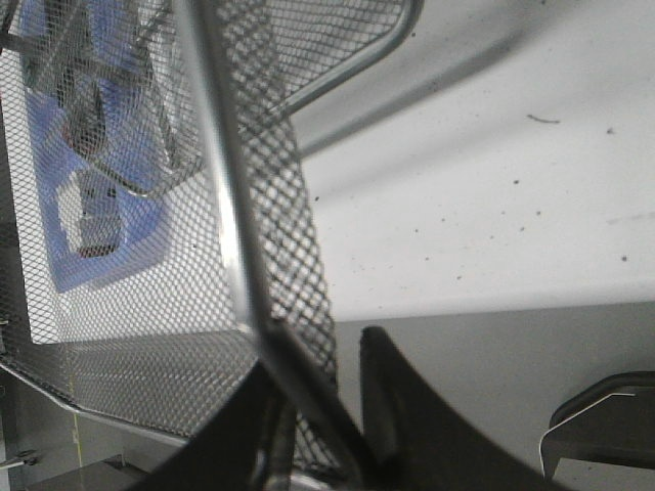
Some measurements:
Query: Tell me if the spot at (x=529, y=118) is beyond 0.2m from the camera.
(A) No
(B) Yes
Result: (A) No
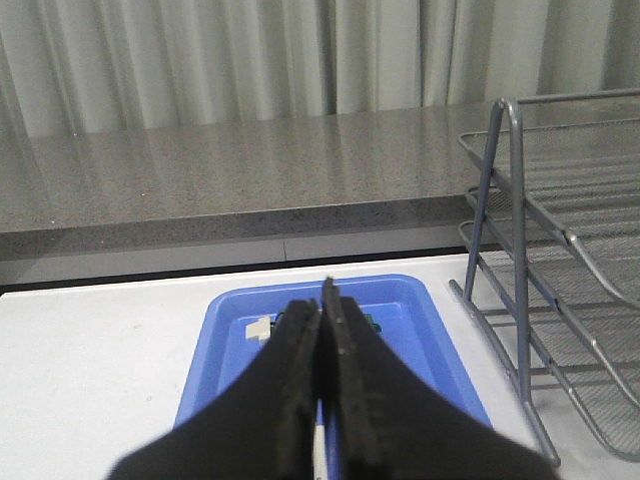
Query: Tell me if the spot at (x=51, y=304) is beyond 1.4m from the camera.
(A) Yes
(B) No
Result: (B) No
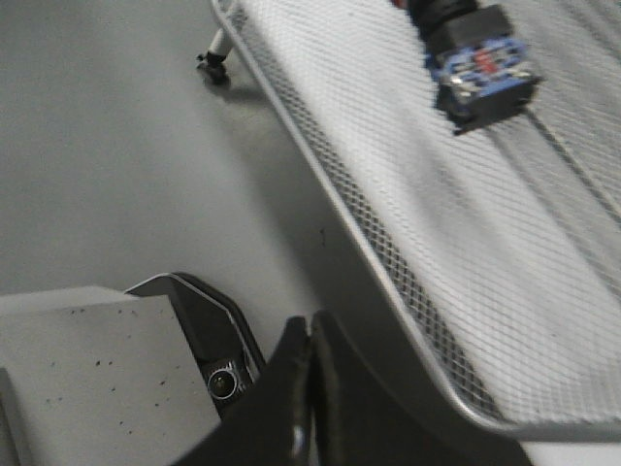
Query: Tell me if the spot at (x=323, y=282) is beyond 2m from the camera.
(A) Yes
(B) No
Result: (B) No
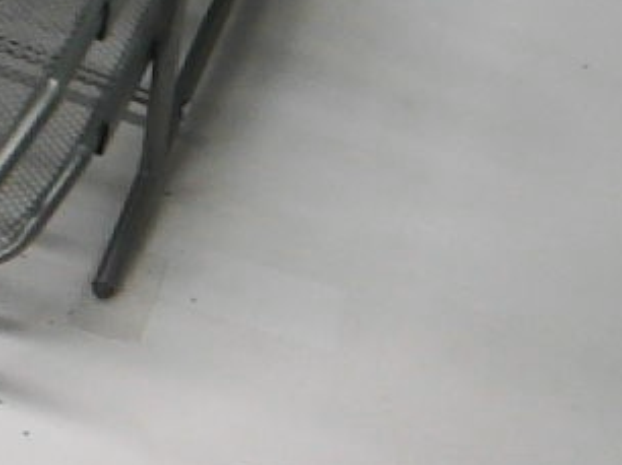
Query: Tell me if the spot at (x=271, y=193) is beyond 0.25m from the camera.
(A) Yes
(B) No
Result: (A) Yes
